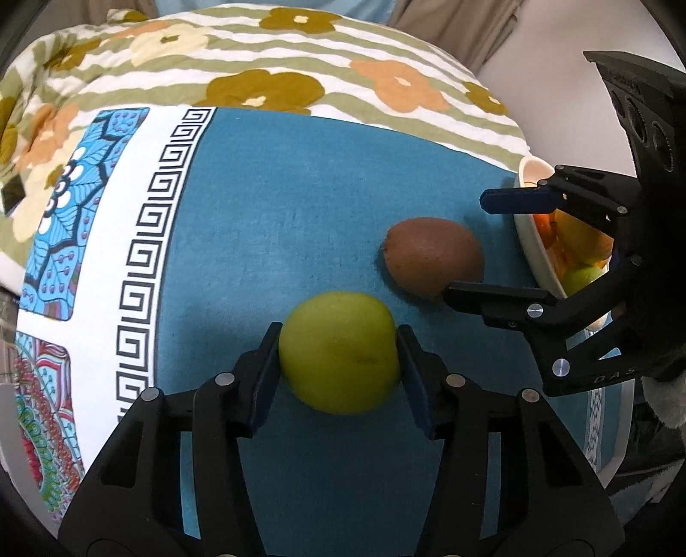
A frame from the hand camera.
Input: Let me know the depth of the spot at pixel (419, 317). In cm, please. Just the number.
Output: 15.0
Input: Okay, how far behind the spot at pixel (261, 334) does the spot at pixel (520, 274) sit? In cm, please. Just the number.
Output: 6.6
Input: Distance to the spot at pixel (295, 74) exceeds distance to the spot at pixel (325, 218) by how much? In cm, please. Just the number.
Output: 31.9
